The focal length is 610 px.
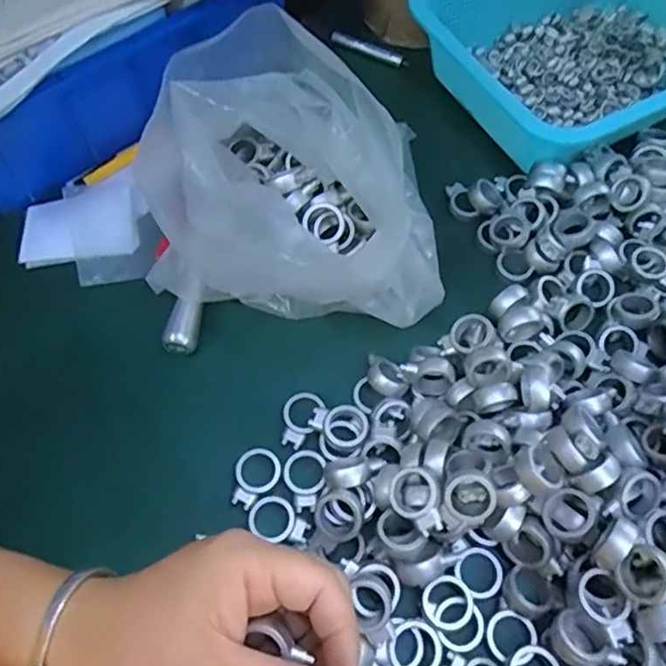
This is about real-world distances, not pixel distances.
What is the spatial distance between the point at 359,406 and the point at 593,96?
1.039ft

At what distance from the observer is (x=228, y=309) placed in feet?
1.332

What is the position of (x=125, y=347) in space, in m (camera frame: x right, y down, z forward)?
(-0.136, 0.010, 0.403)

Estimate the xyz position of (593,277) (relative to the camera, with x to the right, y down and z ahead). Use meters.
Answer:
(0.175, -0.037, 0.406)

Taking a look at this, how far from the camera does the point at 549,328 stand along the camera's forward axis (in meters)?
0.382

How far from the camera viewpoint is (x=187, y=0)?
41.7 centimetres

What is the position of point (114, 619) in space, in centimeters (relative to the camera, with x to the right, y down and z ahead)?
(-8.2, 10.8, 23.2)

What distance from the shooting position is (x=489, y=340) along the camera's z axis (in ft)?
1.174

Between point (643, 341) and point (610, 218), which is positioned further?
point (610, 218)

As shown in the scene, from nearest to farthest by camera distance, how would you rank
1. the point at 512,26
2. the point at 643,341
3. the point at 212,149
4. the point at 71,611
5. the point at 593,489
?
the point at 71,611
the point at 593,489
the point at 212,149
the point at 643,341
the point at 512,26

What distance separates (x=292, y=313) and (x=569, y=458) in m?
0.191

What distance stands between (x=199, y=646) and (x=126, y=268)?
27.0 cm

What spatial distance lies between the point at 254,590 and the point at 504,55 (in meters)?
0.455

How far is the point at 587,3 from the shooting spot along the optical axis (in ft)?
1.727

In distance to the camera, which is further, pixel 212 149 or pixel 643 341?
pixel 643 341

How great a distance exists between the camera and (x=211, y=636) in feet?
0.739

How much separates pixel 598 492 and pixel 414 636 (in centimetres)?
12.0

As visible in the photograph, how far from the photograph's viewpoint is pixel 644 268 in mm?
407

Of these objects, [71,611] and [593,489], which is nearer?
[71,611]

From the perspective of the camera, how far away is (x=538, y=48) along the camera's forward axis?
19.72 inches

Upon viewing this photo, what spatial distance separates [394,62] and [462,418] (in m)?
0.312

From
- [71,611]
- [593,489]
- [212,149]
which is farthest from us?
[212,149]

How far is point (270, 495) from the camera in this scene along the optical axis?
34.7 cm
